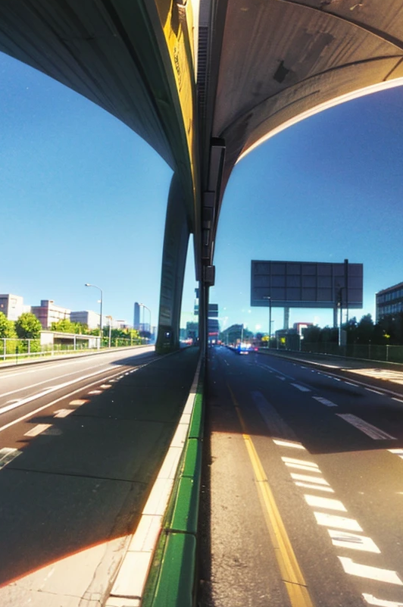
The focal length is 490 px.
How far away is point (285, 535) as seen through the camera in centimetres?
481

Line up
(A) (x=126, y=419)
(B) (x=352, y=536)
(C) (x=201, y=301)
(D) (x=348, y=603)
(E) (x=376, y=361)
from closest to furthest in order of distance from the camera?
(D) (x=348, y=603) → (B) (x=352, y=536) → (A) (x=126, y=419) → (E) (x=376, y=361) → (C) (x=201, y=301)

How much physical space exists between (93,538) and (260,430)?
6465 mm

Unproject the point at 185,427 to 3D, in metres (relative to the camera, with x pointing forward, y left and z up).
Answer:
(9.10, 0.31, -2.27)

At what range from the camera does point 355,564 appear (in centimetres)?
418

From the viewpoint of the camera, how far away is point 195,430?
8.66 metres

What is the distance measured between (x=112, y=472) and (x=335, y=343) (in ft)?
165

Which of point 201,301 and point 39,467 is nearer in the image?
point 39,467

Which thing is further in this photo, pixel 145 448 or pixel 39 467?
pixel 145 448

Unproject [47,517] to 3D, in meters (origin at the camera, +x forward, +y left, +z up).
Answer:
(5.04, 1.57, -2.16)

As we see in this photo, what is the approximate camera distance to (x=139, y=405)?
47.3ft

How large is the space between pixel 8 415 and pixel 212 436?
477 cm

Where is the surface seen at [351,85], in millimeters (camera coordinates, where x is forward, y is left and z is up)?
(19209, -5998, 8723)

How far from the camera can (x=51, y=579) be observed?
3.75 m

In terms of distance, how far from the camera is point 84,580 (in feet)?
12.3

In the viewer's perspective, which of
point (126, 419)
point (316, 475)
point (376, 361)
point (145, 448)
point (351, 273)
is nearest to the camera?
point (316, 475)

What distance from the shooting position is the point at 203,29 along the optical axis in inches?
407

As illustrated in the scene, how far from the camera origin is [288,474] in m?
7.06

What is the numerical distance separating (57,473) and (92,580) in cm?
322

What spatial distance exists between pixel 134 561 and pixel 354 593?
1595 mm

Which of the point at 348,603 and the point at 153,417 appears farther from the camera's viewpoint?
the point at 153,417

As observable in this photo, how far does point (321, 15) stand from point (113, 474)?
1187 centimetres

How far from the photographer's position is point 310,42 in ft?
44.2
